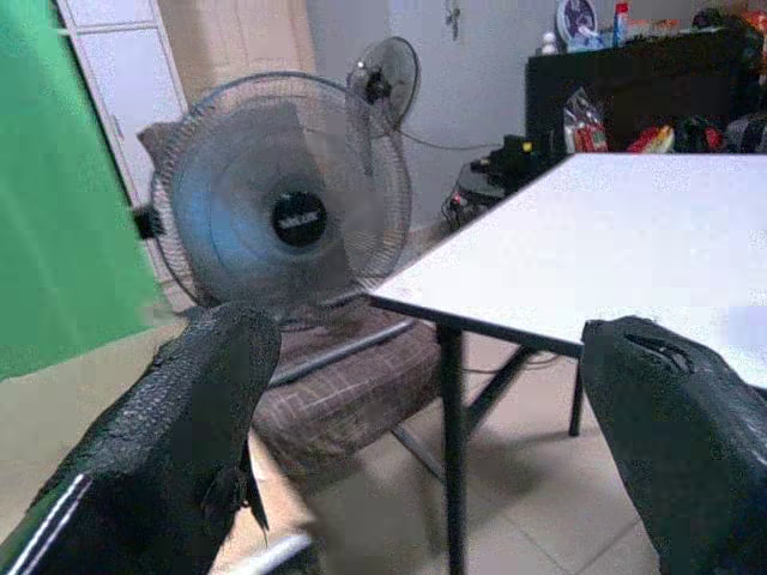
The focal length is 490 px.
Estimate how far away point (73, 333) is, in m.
0.467
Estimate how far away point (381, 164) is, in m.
0.846
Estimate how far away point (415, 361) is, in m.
0.887
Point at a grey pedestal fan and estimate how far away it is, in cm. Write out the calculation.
Location: (283, 204)
Edge pixels: (162, 162), (406, 234)
Apparent span = sqrt((406 - 162)**2 + (234 - 162)**2) = 254 px
Actual span ~ 42.1 cm
Depth = focal length * actual span / apparent span = 490 * 42.1 / 254 = 81.2 cm
